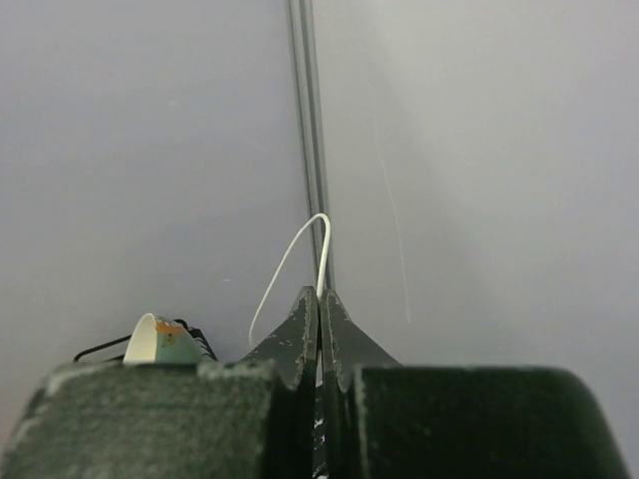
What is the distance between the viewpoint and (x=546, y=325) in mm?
408

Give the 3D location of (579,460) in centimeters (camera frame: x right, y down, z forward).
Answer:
(2.0, 1.7, 2.9)

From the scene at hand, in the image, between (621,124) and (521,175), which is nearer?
(621,124)

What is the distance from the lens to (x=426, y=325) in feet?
1.920

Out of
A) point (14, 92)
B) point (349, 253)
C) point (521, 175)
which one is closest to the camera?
point (521, 175)

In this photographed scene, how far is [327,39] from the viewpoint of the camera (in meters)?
0.593

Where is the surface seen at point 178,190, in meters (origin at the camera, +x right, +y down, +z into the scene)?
(-0.221, -0.077, 0.622)

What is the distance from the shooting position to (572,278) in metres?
0.370

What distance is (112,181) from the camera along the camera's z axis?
0.572m

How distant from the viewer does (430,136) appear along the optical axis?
473 mm

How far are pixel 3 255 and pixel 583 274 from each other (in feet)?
2.269

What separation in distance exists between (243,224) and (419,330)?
0.343 metres

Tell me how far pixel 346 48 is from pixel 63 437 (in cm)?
60.5

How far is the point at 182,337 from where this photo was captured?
1.706 ft

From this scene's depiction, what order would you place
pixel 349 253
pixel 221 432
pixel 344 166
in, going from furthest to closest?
pixel 349 253
pixel 344 166
pixel 221 432

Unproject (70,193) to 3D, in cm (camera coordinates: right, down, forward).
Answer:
(-34.6, -6.4, 54.9)

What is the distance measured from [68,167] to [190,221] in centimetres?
18.4

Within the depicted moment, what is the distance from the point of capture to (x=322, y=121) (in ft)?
2.207

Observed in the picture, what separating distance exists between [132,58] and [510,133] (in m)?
0.489

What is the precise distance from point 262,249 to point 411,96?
1.242ft

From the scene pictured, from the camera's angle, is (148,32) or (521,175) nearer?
(521,175)

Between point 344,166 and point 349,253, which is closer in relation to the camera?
point 344,166

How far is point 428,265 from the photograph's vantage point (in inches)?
21.31
